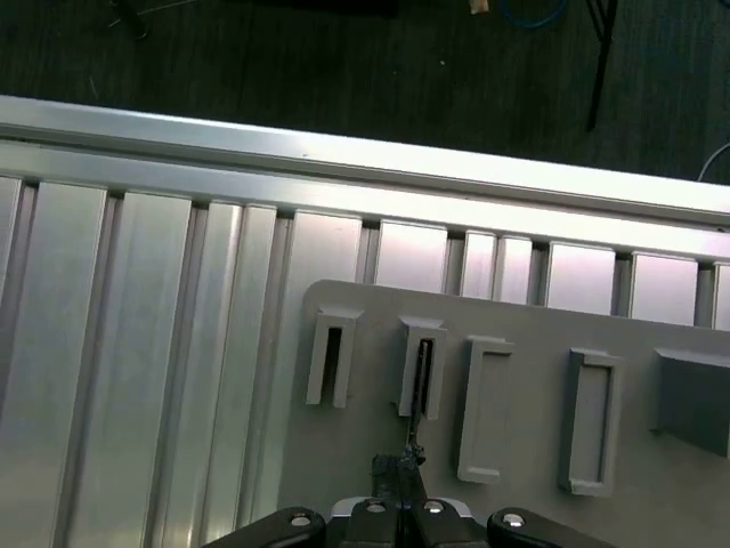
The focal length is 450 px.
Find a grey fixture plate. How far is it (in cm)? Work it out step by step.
Pixel: (545, 448)
Endpoints: (292, 393), (696, 440)
Span in the image = sqrt((696 - 292)**2 + (440 - 393)**2) = 407 px
True span ~ 16.4 cm
Distance = focal length * true span / span in the image = 450 * 16.4 / 407 = 18.1 cm
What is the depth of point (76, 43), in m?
1.054
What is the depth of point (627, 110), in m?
1.071
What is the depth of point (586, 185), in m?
0.210
